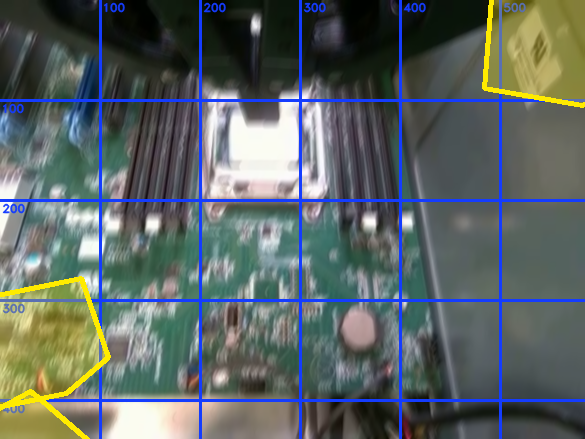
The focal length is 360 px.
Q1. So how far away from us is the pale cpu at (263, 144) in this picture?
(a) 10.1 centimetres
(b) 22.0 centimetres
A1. (b) 22.0 centimetres

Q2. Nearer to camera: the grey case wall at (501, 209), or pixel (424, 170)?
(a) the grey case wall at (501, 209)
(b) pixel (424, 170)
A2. (a) the grey case wall at (501, 209)

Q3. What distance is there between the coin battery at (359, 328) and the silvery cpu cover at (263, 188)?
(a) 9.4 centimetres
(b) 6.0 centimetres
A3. (a) 9.4 centimetres

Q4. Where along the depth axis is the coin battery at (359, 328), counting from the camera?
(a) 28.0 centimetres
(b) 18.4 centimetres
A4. (b) 18.4 centimetres

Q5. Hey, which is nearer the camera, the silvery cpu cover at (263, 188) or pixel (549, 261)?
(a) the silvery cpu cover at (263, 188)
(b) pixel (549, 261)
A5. (b) pixel (549, 261)

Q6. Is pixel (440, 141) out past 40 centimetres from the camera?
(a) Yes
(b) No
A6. (b) No

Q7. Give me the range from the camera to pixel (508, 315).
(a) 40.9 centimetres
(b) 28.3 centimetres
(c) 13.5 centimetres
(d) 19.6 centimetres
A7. (c) 13.5 centimetres

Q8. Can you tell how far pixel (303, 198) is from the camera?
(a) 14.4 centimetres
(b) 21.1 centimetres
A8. (b) 21.1 centimetres

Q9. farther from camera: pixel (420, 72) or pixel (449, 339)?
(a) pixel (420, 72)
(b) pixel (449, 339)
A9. (a) pixel (420, 72)

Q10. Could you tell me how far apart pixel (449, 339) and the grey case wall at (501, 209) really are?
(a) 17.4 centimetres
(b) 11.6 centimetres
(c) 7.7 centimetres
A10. (c) 7.7 centimetres

